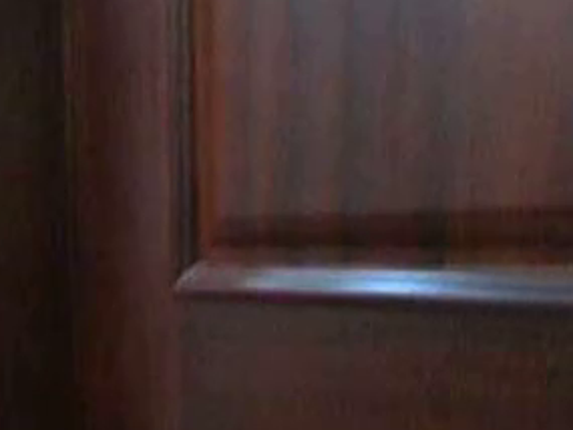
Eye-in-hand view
camera depth of pixel (278, 346): 51.1 cm
closest between pixel (557, 362) and pixel (9, 83): pixel (557, 362)
sensor-to-pixel (364, 33) distance: 48.5 cm
measured depth of pixel (37, 53): 57.4 cm
